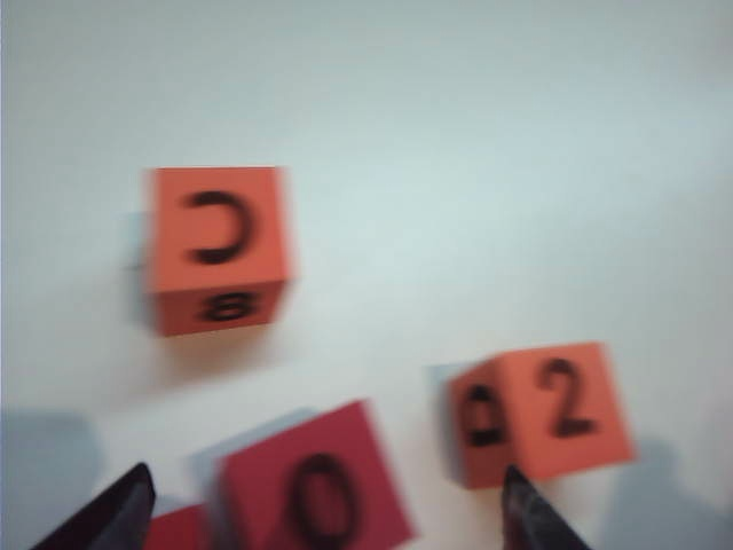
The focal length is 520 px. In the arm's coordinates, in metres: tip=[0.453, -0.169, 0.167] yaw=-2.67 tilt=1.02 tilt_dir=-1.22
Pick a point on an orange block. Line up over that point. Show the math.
Orange block: at (220, 268)
Going straight down, the gripper lands at: (292, 517)
Error right in the picture ≈ -0.035 m
Error up in the picture ≈ 0.079 m
Picture right, in the arm's axes = (cos(yaw), sin(yaw)) = (cos(-2.67), sin(-2.67)) = (-0.891, -0.454)
Picture up, in the arm's axes = (-sin(yaw), cos(yaw)) = (0.454, -0.891)
Move = error right × picture right + error up × picture up = -0.035 × (-0.891, -0.454) + 0.079 × (0.454, -0.891) = (0.067, -0.054) m
New position = tip + move = (0.453, -0.169) + (0.067, -0.054) = (0.520, -0.223) m
Distance to move = √(0.067² + (-0.054)²) = 0.086 m
Lined up already (within 0.02 m)? 0.086 ≥ 0.02, so no
